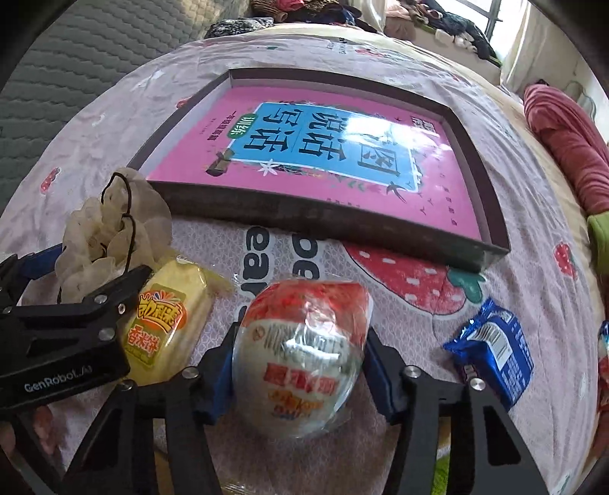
1. Who is nearer to the camera, the spot at (247,141) or the spot at (361,414)?
The spot at (361,414).
2. What is the depth value of the spot at (117,333)?
About 70 mm.
3. Check whether the distance from the camera to the spot at (238,428) is below 200 mm.
Yes.
4. The spot at (475,315) — depth?
About 128 mm.
